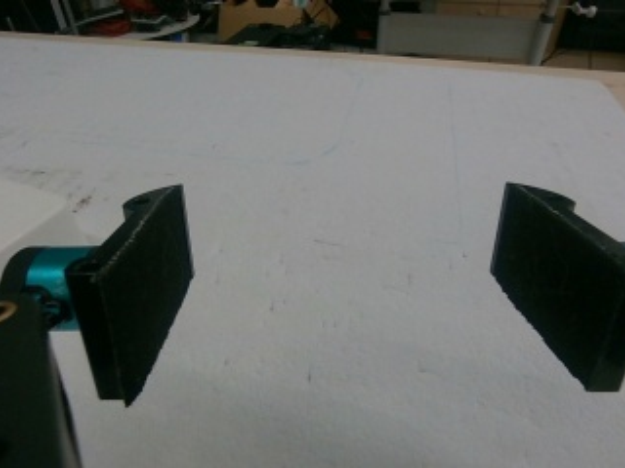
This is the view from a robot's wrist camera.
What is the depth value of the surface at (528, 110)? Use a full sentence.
The picture puts the surface at (528, 110) at a depth of 309 mm.
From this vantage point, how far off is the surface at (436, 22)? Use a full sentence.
As far as I can tell, the surface at (436, 22) is 1627 mm from the camera.
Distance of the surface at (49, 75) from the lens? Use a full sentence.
The depth at the surface at (49, 75) is 375 mm.
